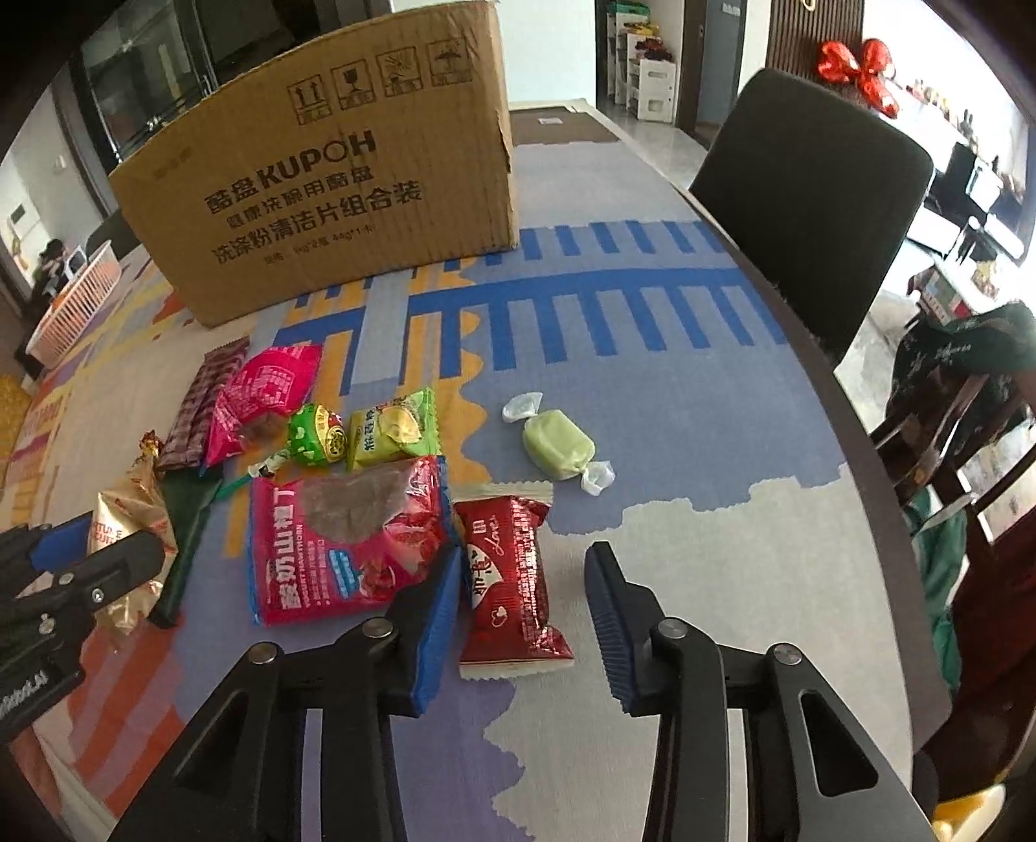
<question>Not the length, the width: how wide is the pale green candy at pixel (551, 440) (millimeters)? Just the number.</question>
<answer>20</answer>
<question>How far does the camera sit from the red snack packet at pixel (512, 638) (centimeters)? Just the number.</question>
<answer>10.6</answer>
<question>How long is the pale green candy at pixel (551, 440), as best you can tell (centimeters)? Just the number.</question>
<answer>2.8</answer>
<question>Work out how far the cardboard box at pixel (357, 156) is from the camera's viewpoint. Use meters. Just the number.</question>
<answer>0.142</answer>
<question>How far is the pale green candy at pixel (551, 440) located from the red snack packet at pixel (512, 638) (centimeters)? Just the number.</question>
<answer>6.9</answer>
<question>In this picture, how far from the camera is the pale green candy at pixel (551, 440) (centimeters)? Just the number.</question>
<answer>14.2</answer>
